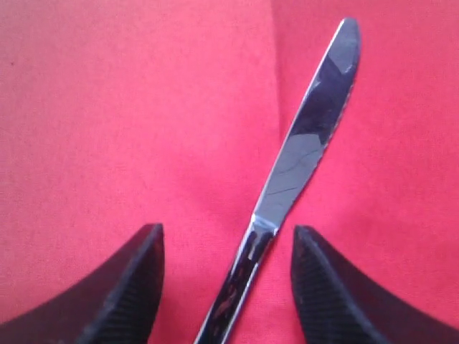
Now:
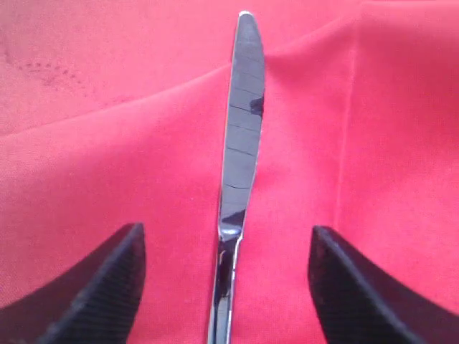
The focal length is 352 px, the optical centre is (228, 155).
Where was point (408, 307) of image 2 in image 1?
on the gripper
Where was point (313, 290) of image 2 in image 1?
on the gripper
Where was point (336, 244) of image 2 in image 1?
on the gripper
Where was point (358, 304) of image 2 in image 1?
on the gripper
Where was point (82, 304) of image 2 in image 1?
on the gripper
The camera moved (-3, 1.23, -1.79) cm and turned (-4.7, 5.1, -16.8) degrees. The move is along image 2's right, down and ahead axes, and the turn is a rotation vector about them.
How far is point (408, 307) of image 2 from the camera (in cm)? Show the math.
In image 1: it moves with the camera, so can't triangulate
Depth ≈ 7.2 cm
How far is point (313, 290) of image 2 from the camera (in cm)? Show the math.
In image 1: it moves with the camera, so can't triangulate
Depth ≈ 11.4 cm
